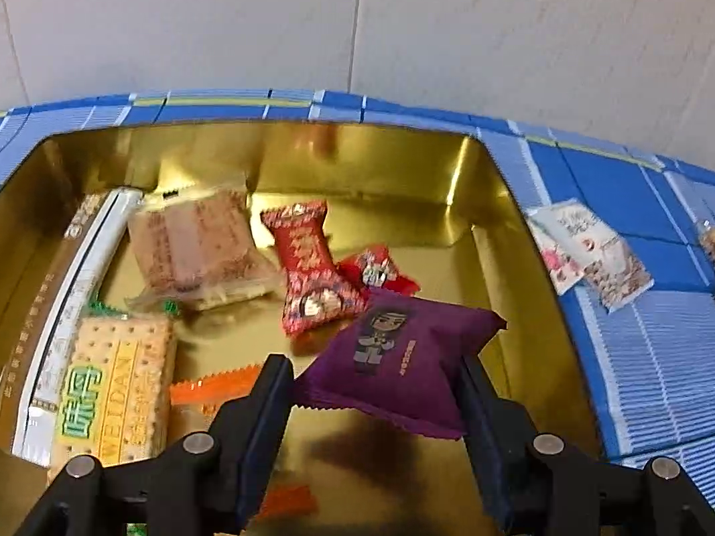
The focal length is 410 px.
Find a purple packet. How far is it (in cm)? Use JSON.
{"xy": [391, 366], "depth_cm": 11.5}
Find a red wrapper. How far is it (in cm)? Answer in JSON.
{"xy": [320, 297], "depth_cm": 17.7}
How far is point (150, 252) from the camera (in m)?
0.181
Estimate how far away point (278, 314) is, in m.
0.194
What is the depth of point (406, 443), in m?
0.158
